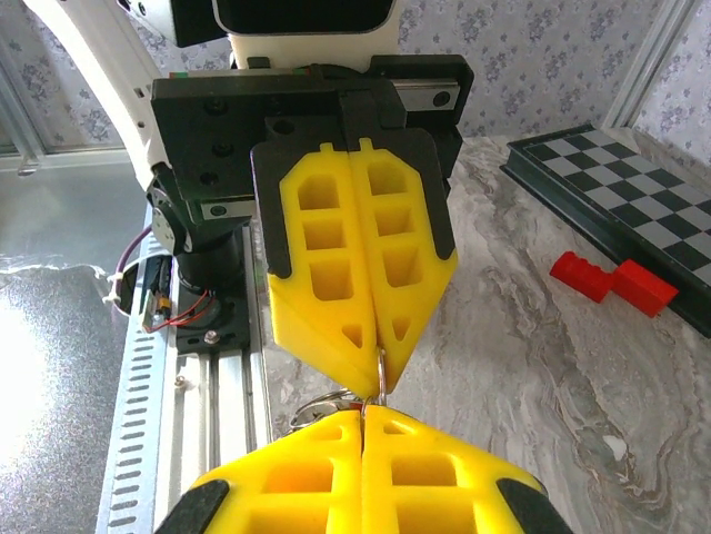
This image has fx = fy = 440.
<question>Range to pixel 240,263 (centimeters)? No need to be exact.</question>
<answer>About 48 centimeters.</answer>
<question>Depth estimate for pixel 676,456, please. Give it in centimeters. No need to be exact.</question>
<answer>37 centimeters or so.</answer>
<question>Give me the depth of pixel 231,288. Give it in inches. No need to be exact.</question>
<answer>Pixel 231,288 sits about 18 inches away.</answer>
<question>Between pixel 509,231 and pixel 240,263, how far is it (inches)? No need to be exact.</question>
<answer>It's about 14 inches.</answer>
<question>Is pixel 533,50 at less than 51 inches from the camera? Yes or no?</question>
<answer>Yes</answer>
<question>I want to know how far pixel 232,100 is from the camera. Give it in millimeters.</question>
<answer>It's 121 millimeters away.</answer>
